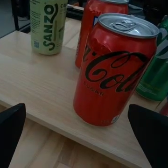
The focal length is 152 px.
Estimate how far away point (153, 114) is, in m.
0.085
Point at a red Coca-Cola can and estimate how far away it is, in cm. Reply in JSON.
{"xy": [110, 70], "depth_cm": 13.4}
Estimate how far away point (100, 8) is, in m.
0.204
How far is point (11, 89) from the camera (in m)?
0.231
